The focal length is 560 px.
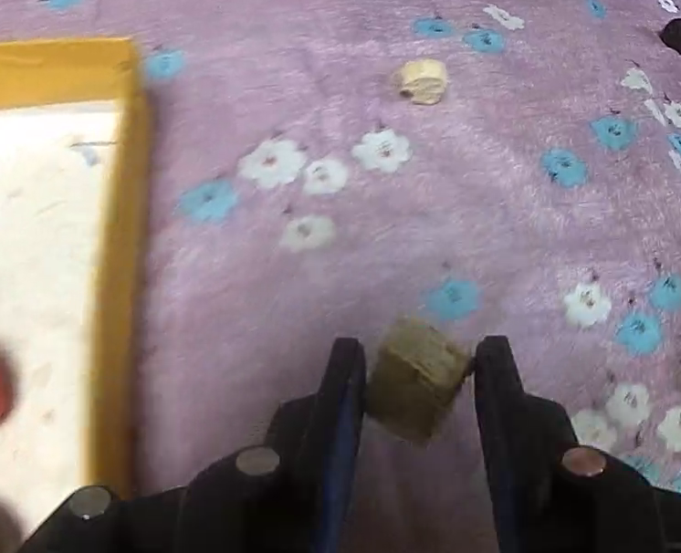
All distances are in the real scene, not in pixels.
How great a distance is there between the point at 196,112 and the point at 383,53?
98mm

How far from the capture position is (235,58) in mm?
251

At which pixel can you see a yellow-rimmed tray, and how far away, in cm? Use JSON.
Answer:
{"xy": [134, 165], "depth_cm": 19.1}

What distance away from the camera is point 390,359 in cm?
11.1

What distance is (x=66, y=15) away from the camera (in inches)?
10.26

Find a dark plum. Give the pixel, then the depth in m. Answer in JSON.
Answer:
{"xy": [679, 35], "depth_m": 0.294}

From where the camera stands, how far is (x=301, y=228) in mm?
210

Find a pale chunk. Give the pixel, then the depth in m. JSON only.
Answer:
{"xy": [424, 80], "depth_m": 0.235}

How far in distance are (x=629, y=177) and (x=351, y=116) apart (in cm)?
13.6

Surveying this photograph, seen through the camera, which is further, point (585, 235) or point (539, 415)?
point (585, 235)

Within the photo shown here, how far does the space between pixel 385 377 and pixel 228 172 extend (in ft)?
0.436

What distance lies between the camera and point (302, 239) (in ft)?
0.681

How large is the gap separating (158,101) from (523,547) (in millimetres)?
228

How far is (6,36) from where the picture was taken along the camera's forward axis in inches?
9.84

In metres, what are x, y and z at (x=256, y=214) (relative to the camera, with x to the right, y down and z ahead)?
(-0.032, -0.023, 0.211)

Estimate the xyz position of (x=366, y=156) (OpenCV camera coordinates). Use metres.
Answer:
(0.010, -0.050, 0.230)

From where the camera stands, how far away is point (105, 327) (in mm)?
151

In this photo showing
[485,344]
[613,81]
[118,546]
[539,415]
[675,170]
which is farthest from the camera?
[613,81]

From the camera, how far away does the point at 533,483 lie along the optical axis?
7.5 centimetres

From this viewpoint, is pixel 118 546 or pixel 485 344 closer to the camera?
pixel 118 546

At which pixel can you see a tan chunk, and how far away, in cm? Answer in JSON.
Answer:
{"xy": [417, 389], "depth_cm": 11.1}
